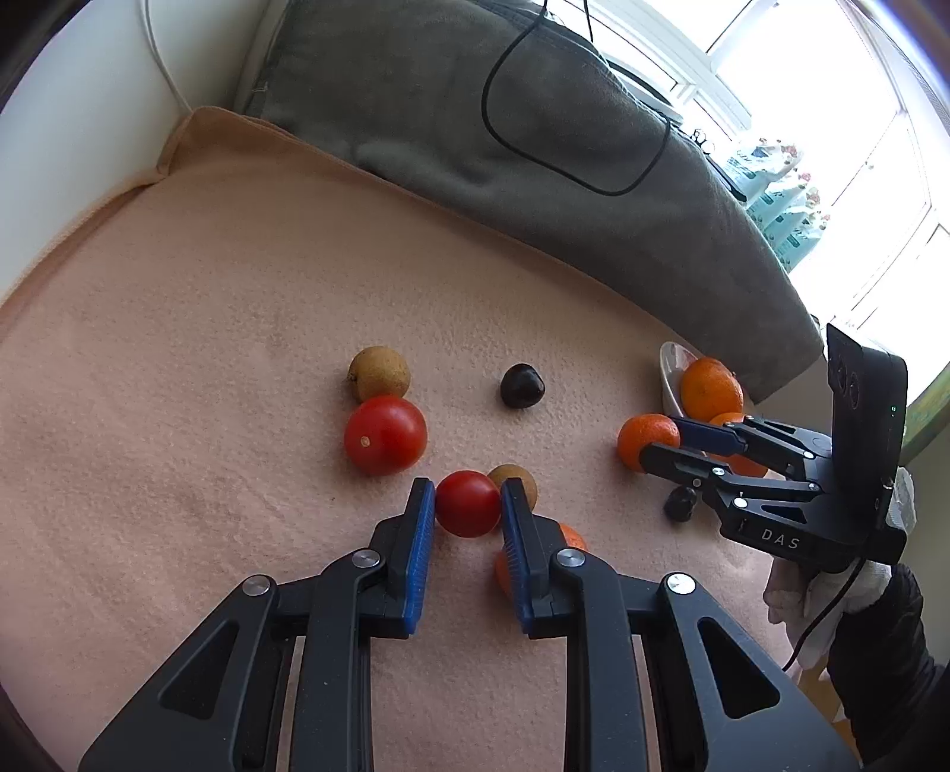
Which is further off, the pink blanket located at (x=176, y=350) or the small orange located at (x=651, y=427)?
The small orange.
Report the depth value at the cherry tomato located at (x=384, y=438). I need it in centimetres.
Approximately 12.7 cm.
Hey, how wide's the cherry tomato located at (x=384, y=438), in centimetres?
Approximately 3.1 cm.
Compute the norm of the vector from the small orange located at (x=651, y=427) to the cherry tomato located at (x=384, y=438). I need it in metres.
Approximately 0.164 m.
